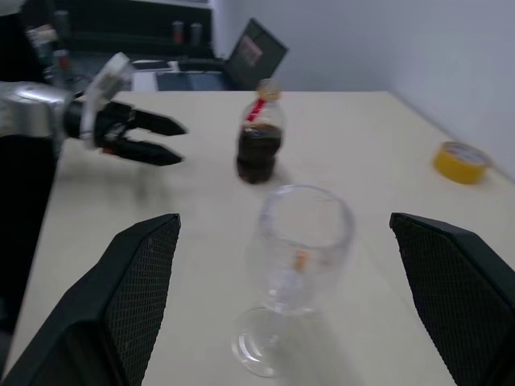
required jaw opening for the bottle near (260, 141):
57 mm
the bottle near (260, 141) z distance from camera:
437 mm
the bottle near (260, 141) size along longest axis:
147 mm
